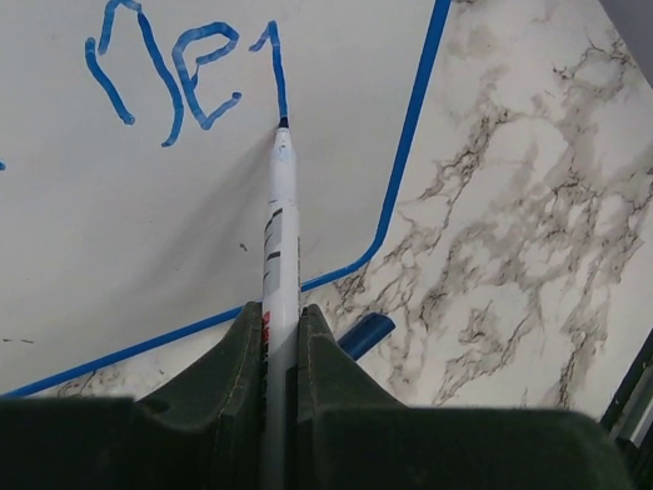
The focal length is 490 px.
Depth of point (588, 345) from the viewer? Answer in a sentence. Seen from the camera, point (588, 345) lies at a depth of 0.351 m.
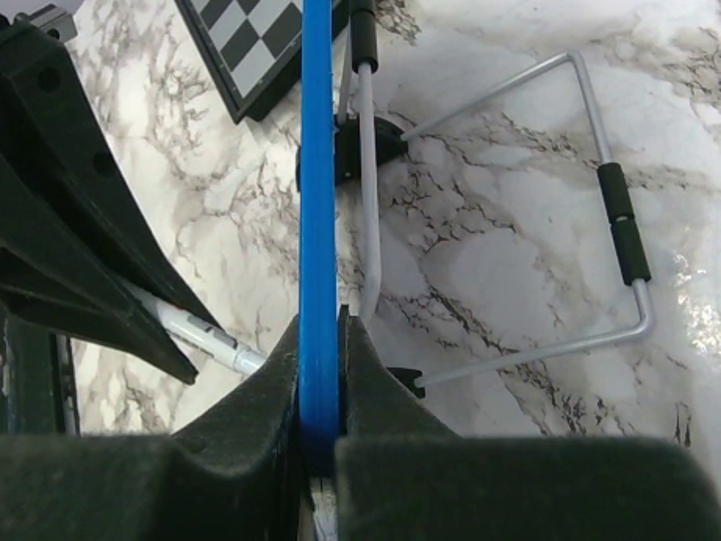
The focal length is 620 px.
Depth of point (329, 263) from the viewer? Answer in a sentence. Seen from the camera, point (329, 263) lies at a depth of 0.104 m.
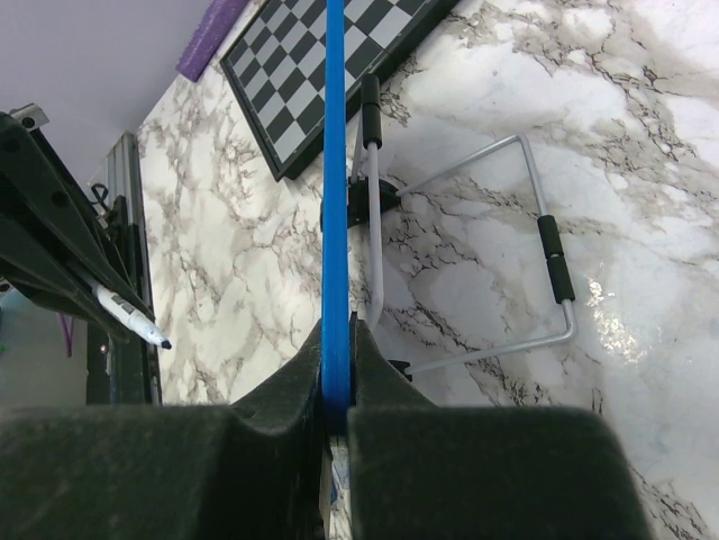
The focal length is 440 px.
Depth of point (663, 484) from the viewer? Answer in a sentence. Seen from the camera, point (663, 484) lies at a depth of 0.200 m.
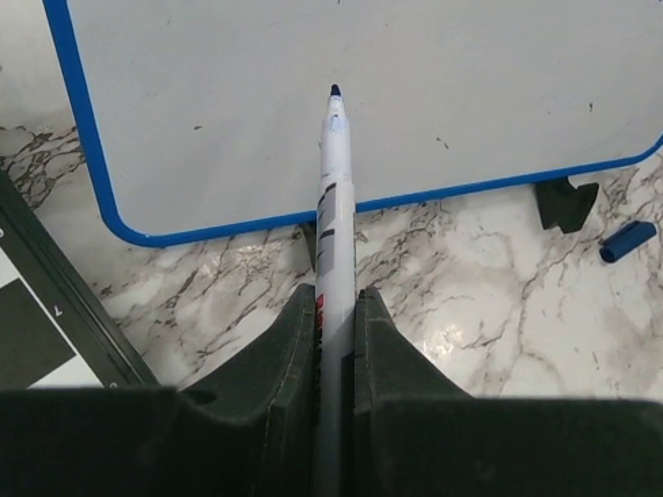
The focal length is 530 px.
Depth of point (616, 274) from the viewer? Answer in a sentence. Seen from the camera, point (616, 274) lies at a depth of 0.318 m.
